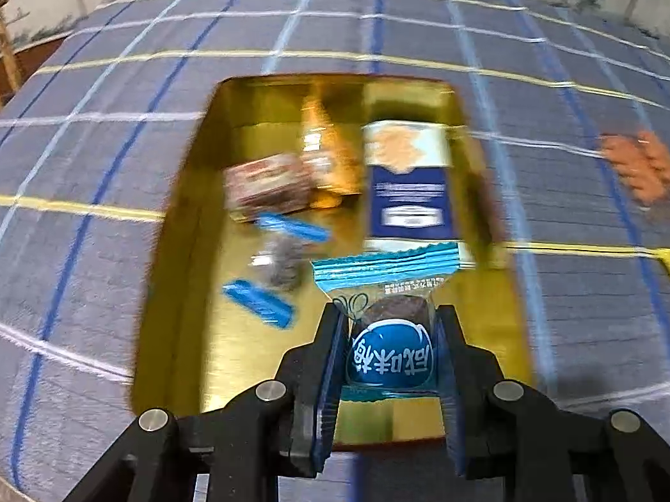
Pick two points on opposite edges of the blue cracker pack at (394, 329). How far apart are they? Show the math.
Actual span: about 4.2 cm
Edges: (384, 252), (404, 397)
Span in pixels = sqrt((404 - 384)^2 + (397 - 252)^2) = 146 px
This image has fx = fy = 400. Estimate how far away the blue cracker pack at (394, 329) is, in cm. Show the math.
Distance from the camera = focal length * actual span / span in pixels = 400 * 4.2 / 146 = 11.5 cm
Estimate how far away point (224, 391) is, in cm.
17.7
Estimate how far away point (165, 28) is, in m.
0.407
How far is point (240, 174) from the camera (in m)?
0.234
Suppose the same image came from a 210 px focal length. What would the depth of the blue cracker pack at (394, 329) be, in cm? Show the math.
Distance from the camera = focal length * actual span / span in pixels = 210 * 4.2 / 146 = 6.0 cm
